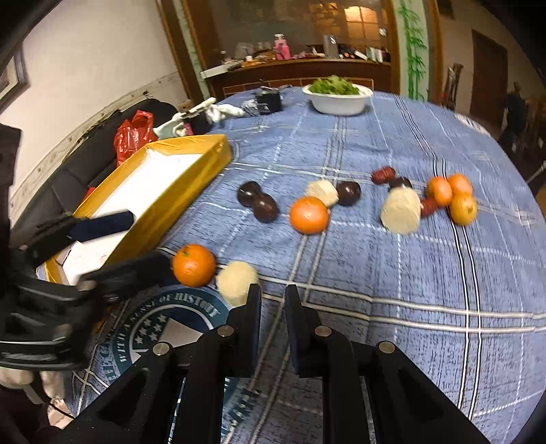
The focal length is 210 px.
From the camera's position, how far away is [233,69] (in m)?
0.99

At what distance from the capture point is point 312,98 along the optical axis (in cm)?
35.3

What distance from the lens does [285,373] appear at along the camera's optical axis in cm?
11.4

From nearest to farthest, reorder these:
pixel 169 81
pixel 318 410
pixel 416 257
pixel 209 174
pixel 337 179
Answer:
pixel 318 410 → pixel 416 257 → pixel 337 179 → pixel 209 174 → pixel 169 81

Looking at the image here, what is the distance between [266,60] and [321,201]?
4.147ft

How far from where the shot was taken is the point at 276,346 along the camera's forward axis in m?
0.13

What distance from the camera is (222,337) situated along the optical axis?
0.07 meters

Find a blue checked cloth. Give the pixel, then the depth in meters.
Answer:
[392, 273], 0.141 meters

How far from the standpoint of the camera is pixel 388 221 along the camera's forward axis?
0.16m

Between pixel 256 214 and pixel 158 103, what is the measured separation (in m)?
1.49

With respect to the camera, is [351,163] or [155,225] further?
[351,163]

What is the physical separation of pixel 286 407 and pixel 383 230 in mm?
162

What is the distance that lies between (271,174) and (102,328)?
25.9 cm

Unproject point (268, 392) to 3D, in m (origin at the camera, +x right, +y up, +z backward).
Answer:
(-0.001, -0.100, -0.107)

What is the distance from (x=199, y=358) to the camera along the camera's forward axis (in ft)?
0.20

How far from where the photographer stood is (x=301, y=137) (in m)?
0.30

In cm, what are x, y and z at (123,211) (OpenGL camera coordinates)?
(-11.8, 2.0, -13.8)

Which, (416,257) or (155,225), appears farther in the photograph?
(155,225)
